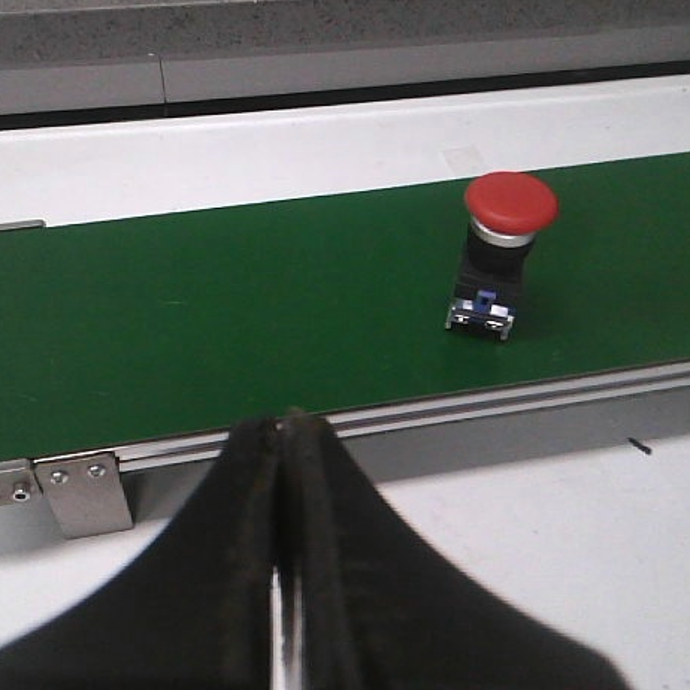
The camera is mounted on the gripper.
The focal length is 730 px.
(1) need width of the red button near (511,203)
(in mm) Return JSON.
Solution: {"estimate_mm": 38}
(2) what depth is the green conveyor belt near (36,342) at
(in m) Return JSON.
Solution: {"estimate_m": 0.356}
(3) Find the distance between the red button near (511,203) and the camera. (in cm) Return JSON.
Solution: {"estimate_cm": 31.4}
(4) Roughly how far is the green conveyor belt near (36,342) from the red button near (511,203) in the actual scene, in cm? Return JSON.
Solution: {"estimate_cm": 22.9}
